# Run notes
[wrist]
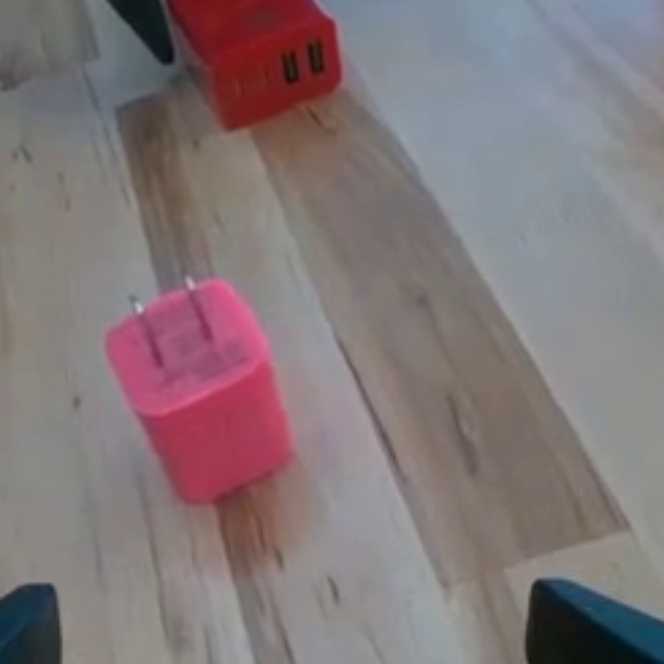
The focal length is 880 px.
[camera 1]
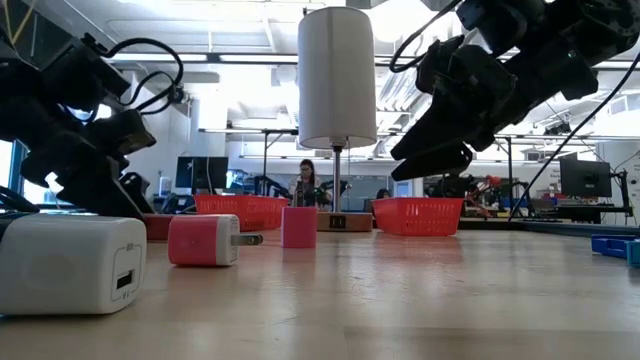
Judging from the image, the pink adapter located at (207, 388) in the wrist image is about 0.050 metres long.
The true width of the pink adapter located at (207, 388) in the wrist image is 0.032 metres.
